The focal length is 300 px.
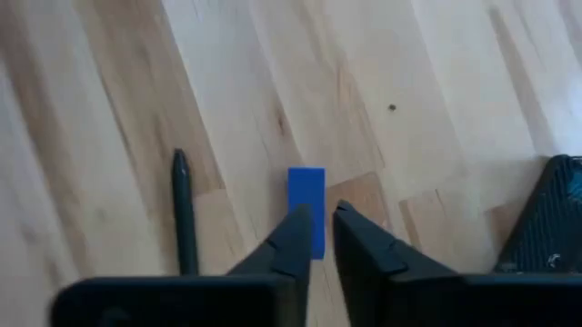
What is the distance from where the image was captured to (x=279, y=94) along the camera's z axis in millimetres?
166

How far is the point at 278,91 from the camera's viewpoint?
16.6 centimetres

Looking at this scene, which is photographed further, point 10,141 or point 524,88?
point 524,88

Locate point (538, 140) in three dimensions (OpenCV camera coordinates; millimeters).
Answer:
(146, -15, 178)

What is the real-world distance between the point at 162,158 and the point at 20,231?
3.24 inches

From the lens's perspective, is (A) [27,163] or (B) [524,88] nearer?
(A) [27,163]

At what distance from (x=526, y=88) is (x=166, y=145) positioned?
0.698 feet

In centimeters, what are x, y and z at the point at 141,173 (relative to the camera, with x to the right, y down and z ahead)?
(-8.4, 0.5, 16.0)

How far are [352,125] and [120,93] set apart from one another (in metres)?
0.13

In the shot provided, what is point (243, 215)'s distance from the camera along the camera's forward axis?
0.16 meters

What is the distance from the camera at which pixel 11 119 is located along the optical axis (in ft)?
0.51

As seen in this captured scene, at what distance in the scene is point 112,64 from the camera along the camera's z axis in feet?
0.52

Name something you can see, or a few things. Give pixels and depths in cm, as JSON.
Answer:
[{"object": "small blue block", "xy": [307, 187], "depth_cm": 14.8}, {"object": "dark pen", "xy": [185, 218], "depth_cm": 15.7}, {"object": "organizer", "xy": [550, 218], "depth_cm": 16.6}]

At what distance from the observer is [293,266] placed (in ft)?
0.20

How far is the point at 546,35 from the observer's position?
0.18 metres

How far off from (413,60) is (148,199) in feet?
0.55

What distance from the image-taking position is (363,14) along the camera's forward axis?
17.0 centimetres
